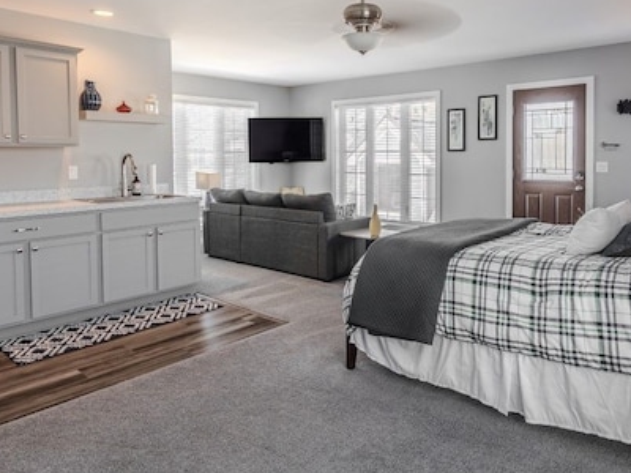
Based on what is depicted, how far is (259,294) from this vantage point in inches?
197

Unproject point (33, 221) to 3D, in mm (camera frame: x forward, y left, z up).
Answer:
(3761, 1974, 108)

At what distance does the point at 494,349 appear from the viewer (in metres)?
2.65

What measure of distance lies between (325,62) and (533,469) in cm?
527

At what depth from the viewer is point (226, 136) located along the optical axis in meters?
7.76

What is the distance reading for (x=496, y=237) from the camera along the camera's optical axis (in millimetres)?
3240

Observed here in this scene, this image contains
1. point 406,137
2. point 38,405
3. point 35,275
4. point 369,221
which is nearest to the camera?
point 38,405

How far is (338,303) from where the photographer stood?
4684 mm

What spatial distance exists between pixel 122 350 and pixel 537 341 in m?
2.55

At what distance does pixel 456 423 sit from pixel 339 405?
0.57m

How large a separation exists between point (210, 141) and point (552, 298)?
593 centimetres

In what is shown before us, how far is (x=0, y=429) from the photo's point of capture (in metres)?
2.58

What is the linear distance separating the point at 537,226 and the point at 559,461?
5.86ft

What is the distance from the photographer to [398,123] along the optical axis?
7529 mm

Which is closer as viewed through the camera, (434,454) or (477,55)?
(434,454)

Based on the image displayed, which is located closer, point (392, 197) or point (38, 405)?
point (38, 405)

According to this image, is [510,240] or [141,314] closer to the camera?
[510,240]

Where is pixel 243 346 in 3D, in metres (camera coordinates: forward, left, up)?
(3.70, 0.49, -0.73)

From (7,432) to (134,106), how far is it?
3212 mm

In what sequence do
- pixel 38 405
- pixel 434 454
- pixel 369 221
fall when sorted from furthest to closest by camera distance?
pixel 369 221 > pixel 38 405 > pixel 434 454

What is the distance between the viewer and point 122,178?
4.92 m

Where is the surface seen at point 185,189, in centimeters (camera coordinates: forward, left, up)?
(732, 177, 64)

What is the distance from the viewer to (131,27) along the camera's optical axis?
467 cm
